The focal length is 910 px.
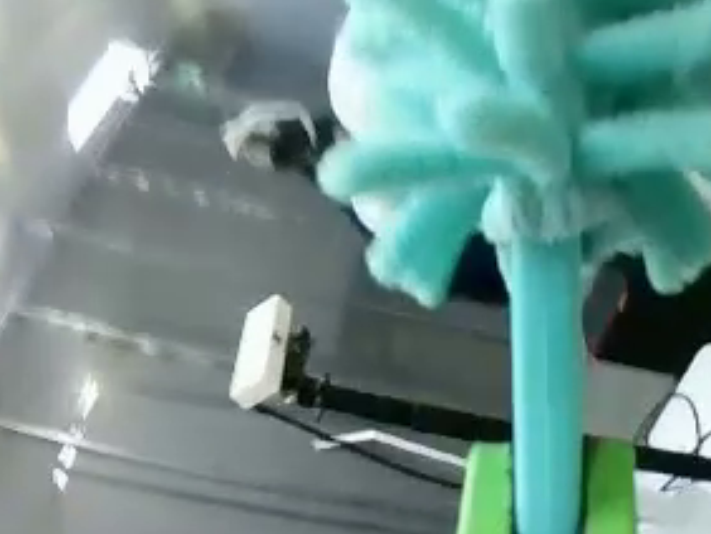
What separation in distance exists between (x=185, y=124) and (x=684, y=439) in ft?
14.353

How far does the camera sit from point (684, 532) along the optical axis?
103.3 cm

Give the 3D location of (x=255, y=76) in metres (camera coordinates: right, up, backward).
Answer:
(-0.670, 1.233, -5.854)

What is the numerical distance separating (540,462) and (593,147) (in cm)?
4.4

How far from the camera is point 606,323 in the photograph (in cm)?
235.1

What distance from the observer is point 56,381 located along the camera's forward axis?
3.651m

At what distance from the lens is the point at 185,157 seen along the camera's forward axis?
4.916 meters

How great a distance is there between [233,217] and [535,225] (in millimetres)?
4606

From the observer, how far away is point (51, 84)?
3971 millimetres

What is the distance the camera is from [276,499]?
357.5 centimetres

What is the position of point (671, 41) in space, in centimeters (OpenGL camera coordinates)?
(3.9, 2.8, -10.6)

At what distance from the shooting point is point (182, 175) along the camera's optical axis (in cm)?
481.0

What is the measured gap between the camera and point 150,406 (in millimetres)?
3710

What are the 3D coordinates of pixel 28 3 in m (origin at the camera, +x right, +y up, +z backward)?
(-1.354, 1.050, -3.454)

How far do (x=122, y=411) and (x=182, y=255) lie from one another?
0.971m

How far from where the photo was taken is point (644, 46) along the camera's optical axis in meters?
0.108
